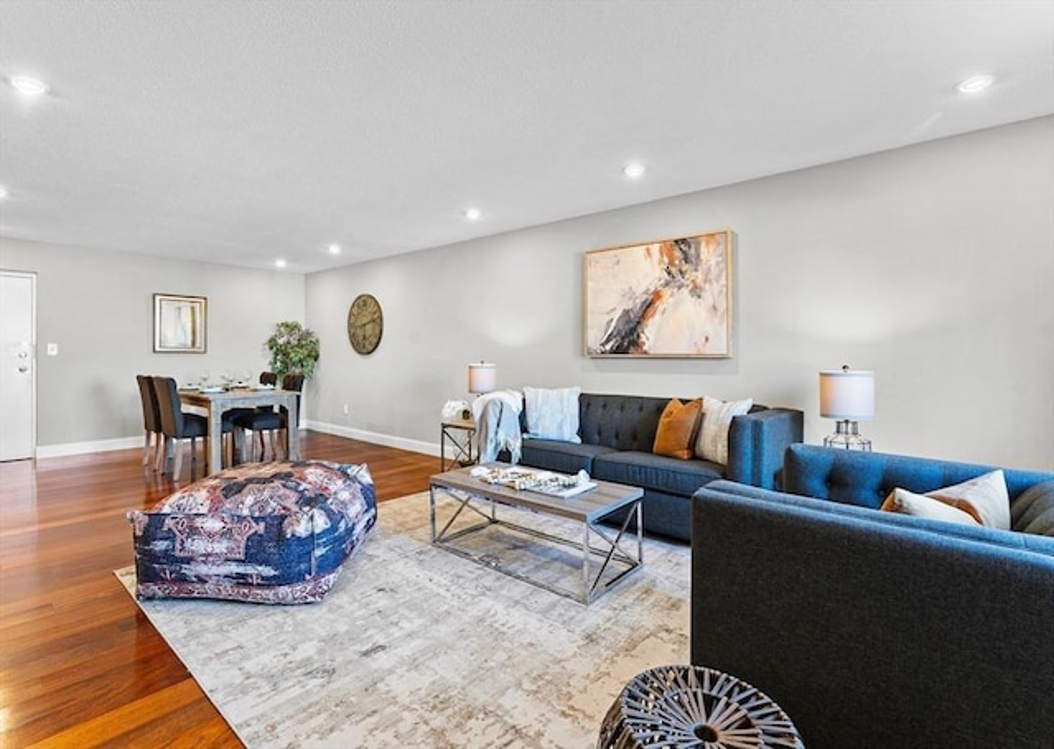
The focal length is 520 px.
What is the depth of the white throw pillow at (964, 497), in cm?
152.7
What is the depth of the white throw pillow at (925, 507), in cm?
141.0
